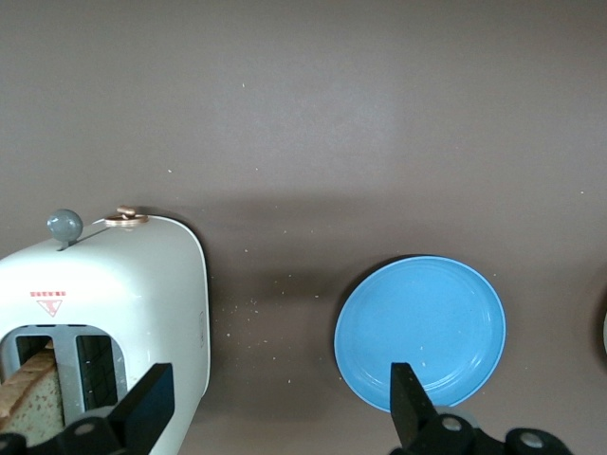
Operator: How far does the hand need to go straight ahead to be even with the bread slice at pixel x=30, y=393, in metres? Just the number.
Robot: 0.074
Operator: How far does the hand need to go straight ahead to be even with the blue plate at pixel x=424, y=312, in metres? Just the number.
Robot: 0.265
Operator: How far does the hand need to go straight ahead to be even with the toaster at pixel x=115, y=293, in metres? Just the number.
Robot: 0.093
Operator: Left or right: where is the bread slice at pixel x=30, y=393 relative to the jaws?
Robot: left
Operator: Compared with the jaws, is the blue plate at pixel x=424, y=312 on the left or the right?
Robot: right
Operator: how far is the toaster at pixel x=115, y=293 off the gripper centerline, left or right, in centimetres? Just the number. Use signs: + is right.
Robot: -12.4
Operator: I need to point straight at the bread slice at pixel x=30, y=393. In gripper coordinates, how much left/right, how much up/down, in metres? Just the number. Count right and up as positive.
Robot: (-0.173, -0.053)
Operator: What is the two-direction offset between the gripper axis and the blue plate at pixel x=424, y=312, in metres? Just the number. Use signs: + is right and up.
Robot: (0.149, -0.057)
